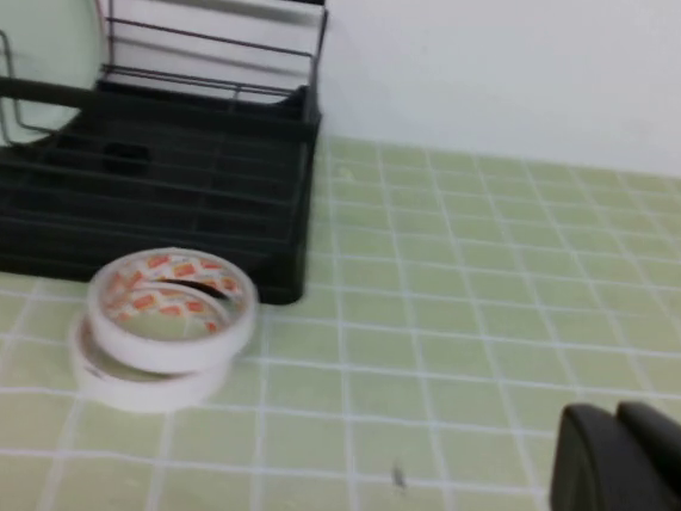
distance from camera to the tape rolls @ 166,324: 44.0 centimetres
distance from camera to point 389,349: 45.7 centimetres
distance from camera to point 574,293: 54.3 centimetres
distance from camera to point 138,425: 37.6 centimetres
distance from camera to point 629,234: 63.0 centimetres
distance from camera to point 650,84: 72.5 centimetres
